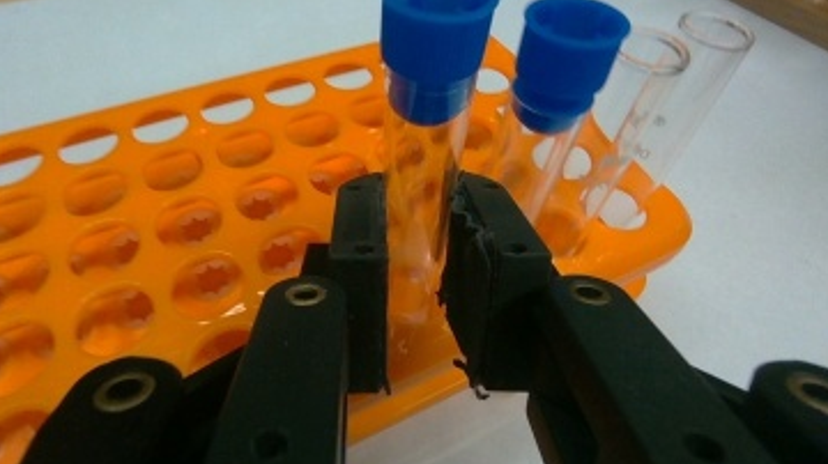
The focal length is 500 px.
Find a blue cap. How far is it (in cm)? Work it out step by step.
Position in the image: (576, 33)
Opposite edges: (520, 44), (603, 83)
Span in pixels = sqrt((603 - 520)**2 + (83 - 44)**2) = 92 px
Actual span ~ 1.5 cm
Distance = focal length * actual span / span in pixels = 500 * 1.5 / 92 = 8.2 cm
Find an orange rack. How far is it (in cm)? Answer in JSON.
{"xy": [95, 235], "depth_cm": 14.3}
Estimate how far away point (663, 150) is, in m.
0.127
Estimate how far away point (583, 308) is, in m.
0.067
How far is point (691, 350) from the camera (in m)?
0.167
